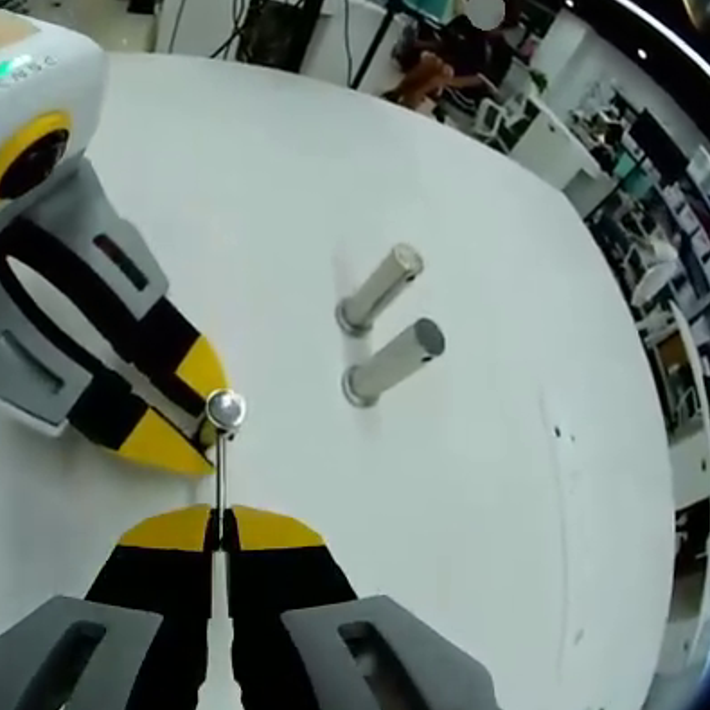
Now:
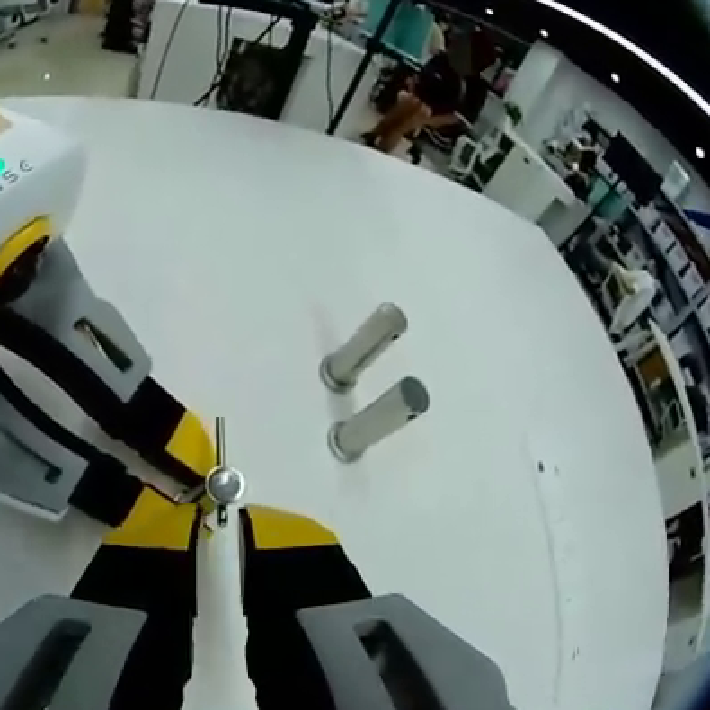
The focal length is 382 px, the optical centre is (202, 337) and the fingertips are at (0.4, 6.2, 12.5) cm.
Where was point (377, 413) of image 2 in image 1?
[392, 356]
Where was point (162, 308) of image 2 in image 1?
[179, 247]
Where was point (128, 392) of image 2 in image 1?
[142, 310]
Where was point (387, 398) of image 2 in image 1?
[401, 339]
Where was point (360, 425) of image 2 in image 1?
[374, 368]
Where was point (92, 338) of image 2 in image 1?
[110, 255]
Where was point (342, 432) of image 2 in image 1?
[356, 376]
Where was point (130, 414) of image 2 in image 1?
[142, 334]
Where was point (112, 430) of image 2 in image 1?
[123, 352]
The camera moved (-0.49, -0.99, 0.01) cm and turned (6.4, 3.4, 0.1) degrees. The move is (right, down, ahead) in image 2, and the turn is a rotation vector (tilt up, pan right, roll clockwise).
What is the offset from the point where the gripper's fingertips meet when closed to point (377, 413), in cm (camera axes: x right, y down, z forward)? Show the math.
In image 1: (392, 356)
Lens distortion: too large to triangulate
Depth by eye ≈ 17.0 cm
Right of the camera ≈ 8.6 cm
Down from the camera ≈ 3.7 cm
Offset = (right, down, depth) - fingertips = (8.6, 3.7, 17.0) - (0.4, 6.2, 12.5) = (8.2, -2.5, 4.5) cm
Between the fingers? no
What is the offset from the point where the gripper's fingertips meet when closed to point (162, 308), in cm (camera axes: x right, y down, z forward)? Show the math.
In image 1: (179, 247)
Lens distortion: too large to triangulate
Depth by eye ≈ 23.2 cm
Right of the camera = (x - centre x) * depth / focal length = (162 - 202) * 23.2 / 382 = -2.4 cm
Down from the camera = (y - centre y) * depth / focal length = (308 - 337) * 23.2 / 382 = -1.8 cm
Offset = (right, down, depth) - fingertips = (-2.4, -1.8, 23.2) - (0.4, 6.2, 12.5) = (-2.8, -8.0, 10.7) cm
Between the fingers? no
